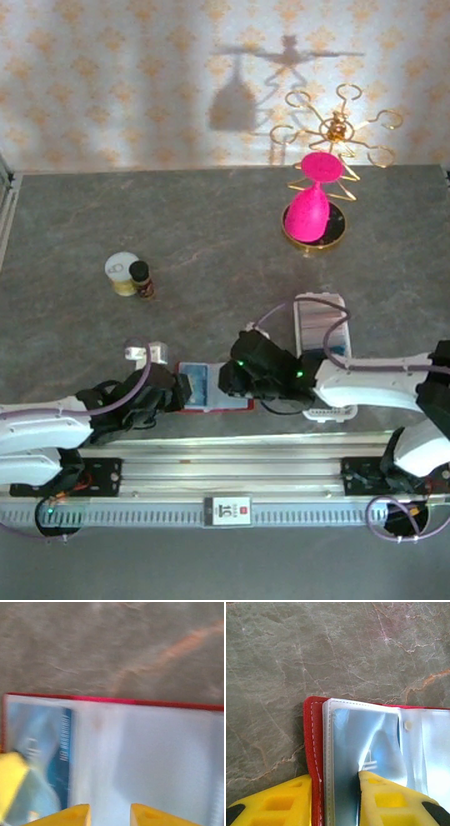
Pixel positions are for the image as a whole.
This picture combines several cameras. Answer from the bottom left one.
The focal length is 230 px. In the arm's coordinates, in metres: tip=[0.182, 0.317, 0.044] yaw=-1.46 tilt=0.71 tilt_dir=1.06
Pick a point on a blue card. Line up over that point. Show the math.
Blue card: at (42, 740)
Going straight down, the gripper lands at: (134, 800)
Gap right in the picture ≈ -0.060 m
Gap up in the picture ≈ 0.026 m
Picture right, in the arm's axes = (cos(yaw), sin(yaw)) = (cos(-1.46), sin(-1.46)) = (0.111, -0.994)
Picture up, in the arm's axes = (-sin(yaw), cos(yaw)) = (0.994, 0.111)
Move = gap right · picture right + gap up · picture up = -0.060 · (0.111, -0.994) + 0.026 · (0.994, 0.111) = (0.019, 0.063) m
Goal = tip + move = (0.182, 0.317) + (0.019, 0.063) = (0.201, 0.380) m
Length of the move = √(0.019² + 0.063²) = 0.066 m
Lined up before the move (within 0.02 m)? 0.066 ≥ 0.02, so no
